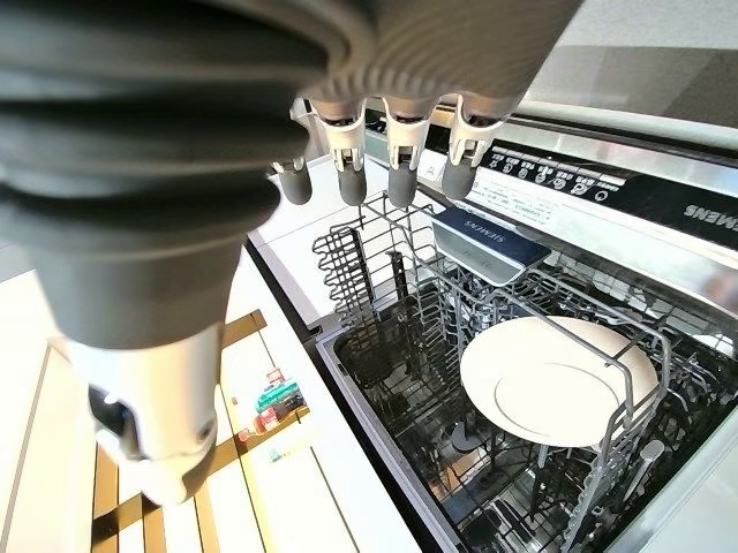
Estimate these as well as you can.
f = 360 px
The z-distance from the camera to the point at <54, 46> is 40 millimetres.
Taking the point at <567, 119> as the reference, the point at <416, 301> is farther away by 473 millimetres.
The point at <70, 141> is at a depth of 45 millimetres.
